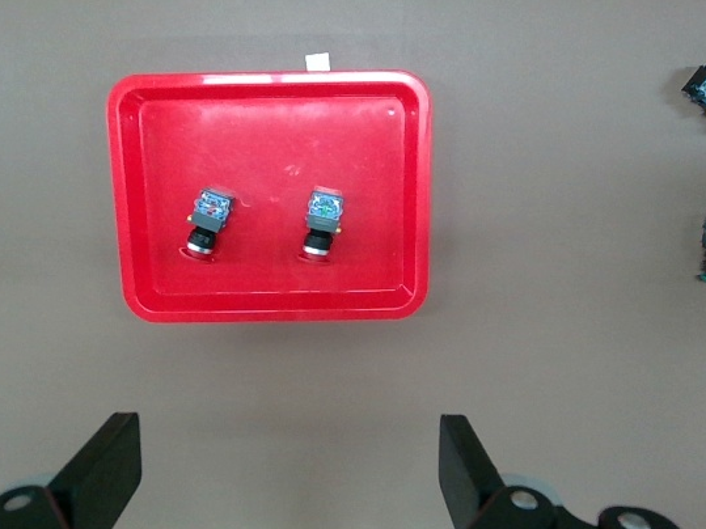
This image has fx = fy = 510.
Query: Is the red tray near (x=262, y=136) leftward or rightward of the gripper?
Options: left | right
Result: left
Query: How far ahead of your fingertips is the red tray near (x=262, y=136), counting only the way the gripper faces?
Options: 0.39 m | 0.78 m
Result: 0.39 m
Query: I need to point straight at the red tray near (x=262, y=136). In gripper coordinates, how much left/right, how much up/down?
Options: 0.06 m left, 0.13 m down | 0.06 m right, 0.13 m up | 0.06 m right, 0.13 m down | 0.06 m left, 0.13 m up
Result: 0.06 m left, 0.13 m up
